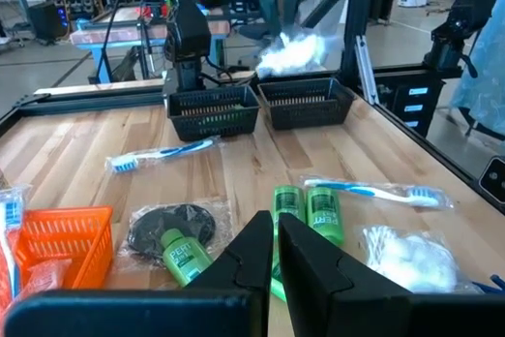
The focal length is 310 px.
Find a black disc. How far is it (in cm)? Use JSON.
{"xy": [189, 218], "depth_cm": 36.3}
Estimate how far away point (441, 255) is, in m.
0.285
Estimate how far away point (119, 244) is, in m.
0.350
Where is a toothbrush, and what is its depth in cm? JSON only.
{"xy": [124, 164], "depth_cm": 46.8}
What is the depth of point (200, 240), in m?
0.342
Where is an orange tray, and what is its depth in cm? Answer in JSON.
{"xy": [64, 233], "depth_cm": 32.3}
